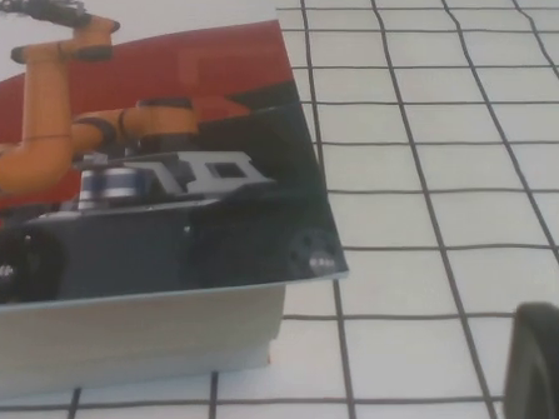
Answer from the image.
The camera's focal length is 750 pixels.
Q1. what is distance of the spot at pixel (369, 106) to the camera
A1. Depth: 16.4 in.

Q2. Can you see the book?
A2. Yes.

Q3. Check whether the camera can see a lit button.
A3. No.

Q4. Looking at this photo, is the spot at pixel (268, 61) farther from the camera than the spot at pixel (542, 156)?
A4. No.

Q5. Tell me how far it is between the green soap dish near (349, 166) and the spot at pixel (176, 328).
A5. This image doesn't seem to have a green soap dish in it.

